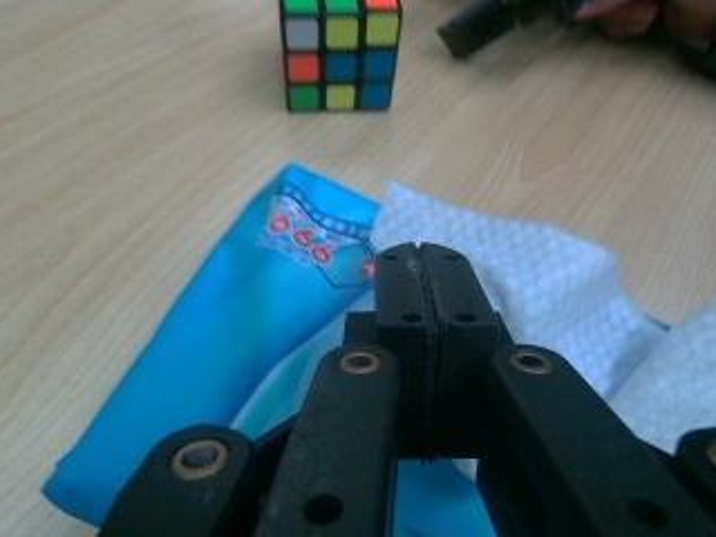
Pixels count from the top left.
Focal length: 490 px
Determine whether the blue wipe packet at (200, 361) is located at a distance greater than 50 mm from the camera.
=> yes
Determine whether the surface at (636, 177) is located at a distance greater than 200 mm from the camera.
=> yes
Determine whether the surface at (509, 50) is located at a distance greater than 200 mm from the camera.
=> yes
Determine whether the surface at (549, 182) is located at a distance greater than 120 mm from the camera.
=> yes
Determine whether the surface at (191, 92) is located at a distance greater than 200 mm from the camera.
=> yes
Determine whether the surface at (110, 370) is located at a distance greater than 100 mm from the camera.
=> yes
